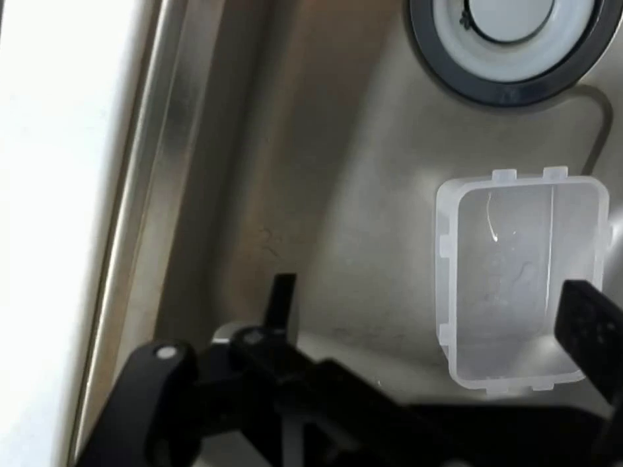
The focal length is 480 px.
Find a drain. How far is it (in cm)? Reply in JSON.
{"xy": [509, 50], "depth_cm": 42.7}
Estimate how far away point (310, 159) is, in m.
0.423
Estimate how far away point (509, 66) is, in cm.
42.7
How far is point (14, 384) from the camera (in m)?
0.259
